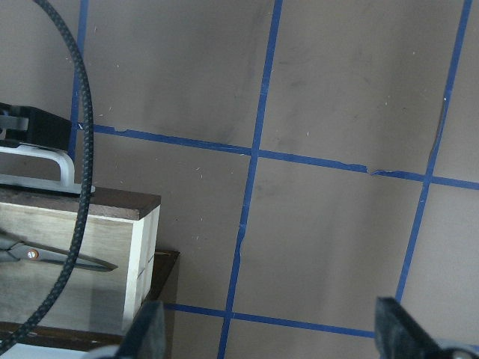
Is the small grey-handled scissors at (13, 250) leftwards compared to the claw?
Yes.

How far must you still advance to be level with the small grey-handled scissors at (13, 250), in inches?
6.8 inches.

